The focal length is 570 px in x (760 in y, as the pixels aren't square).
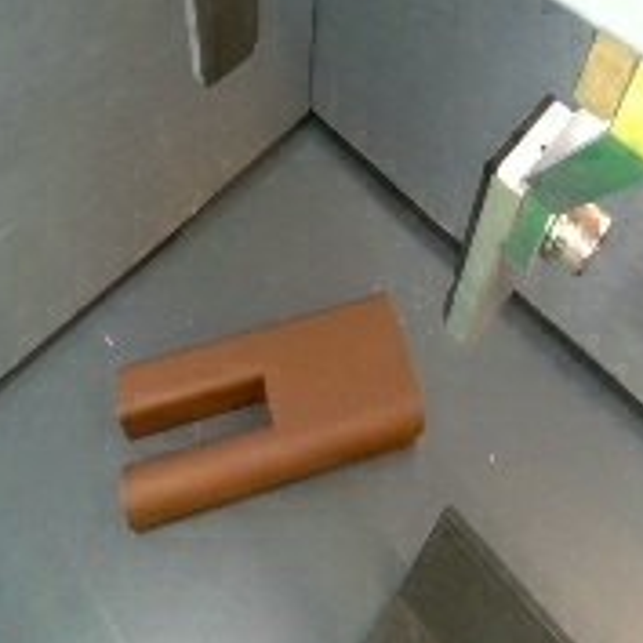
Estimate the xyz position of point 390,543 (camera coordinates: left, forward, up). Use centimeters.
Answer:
(-3.4, 28.5, -8.1)

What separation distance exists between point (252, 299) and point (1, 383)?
5.72 inches

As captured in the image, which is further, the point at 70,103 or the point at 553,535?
the point at 70,103

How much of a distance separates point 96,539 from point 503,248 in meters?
0.23

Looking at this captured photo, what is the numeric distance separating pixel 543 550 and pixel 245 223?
0.22 m

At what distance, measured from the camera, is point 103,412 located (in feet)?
1.01

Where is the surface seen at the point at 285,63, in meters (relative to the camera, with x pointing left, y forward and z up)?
(0.025, 0.387, 0.134)

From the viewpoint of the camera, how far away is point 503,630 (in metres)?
0.24

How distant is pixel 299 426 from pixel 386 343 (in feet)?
0.19

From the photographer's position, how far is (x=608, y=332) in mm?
318

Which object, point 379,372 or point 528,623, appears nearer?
point 528,623

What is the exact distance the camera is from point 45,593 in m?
0.27

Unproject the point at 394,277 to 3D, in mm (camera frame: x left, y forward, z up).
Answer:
(-45, 353, 21)

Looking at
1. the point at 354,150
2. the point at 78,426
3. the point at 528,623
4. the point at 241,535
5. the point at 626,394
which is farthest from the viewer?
the point at 354,150

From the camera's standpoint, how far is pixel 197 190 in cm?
35.9

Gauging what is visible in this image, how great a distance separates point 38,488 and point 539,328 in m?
0.28

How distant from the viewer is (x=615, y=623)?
273mm

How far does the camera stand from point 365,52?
0.38 meters

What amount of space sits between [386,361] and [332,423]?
0.04 metres

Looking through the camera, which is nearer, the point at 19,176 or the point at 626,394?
the point at 19,176

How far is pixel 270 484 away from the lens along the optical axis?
11.07 inches

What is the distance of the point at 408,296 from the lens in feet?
1.14

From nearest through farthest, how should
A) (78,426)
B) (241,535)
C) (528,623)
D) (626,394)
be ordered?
(528,623), (241,535), (78,426), (626,394)
